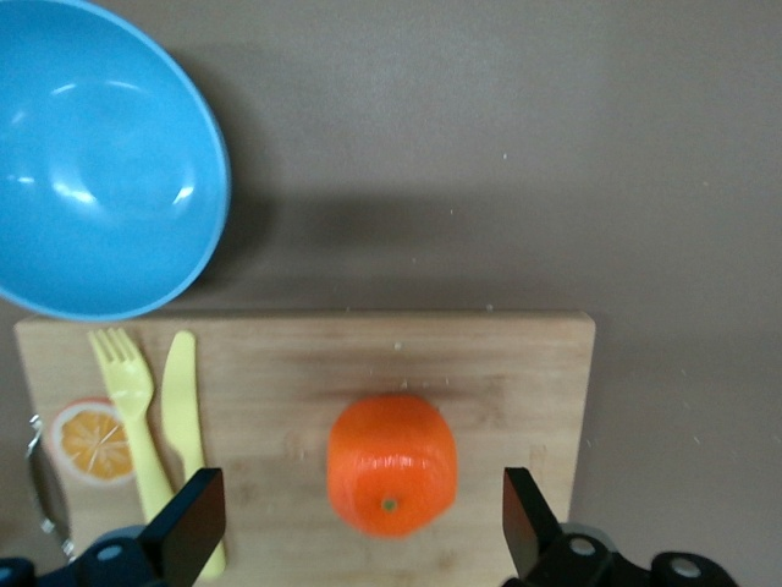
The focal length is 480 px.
teleop here, will the orange at column 392, row 446 fit between the pads at 15 centimeters open?
yes
Between the orange at column 392, row 446 and the yellow knife at column 180, row 388, what's the distance, in centimeters?
13.1 centimeters
How do the yellow knife and the orange at column 392, row 446 compare, which is closer to the camera?
the orange
